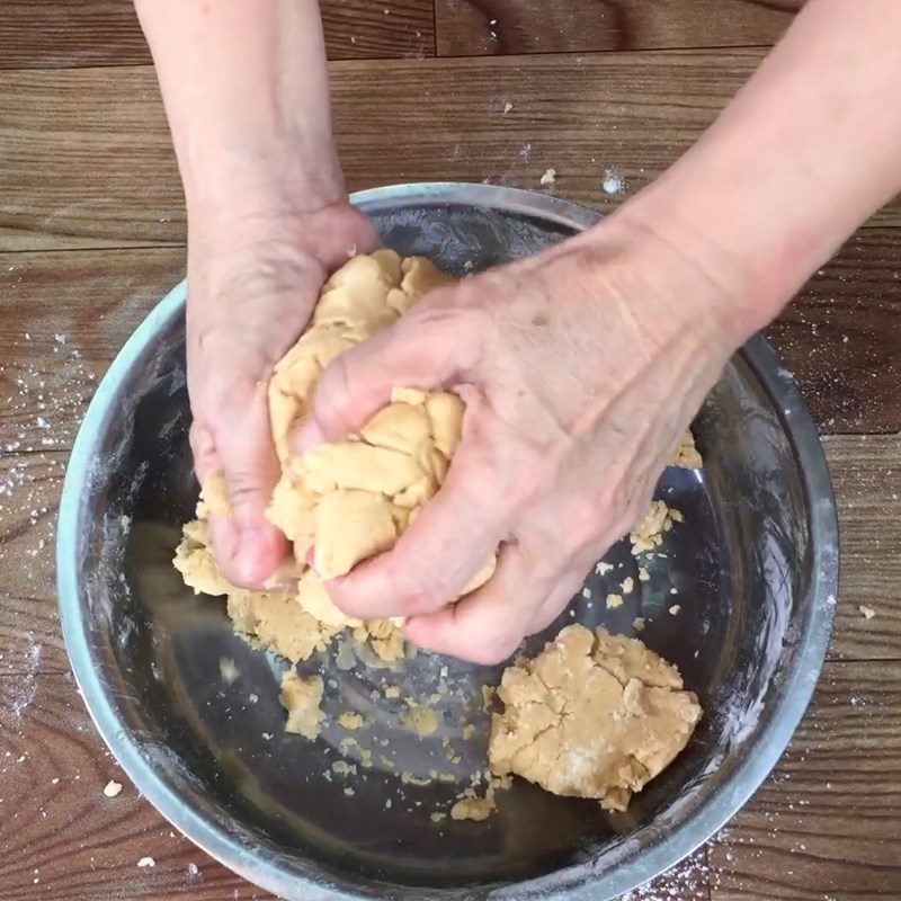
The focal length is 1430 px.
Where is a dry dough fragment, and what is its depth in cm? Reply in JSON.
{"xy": [592, 717], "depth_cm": 62.3}
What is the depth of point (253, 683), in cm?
64.5
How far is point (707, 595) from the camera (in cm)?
64.9
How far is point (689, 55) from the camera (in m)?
0.75
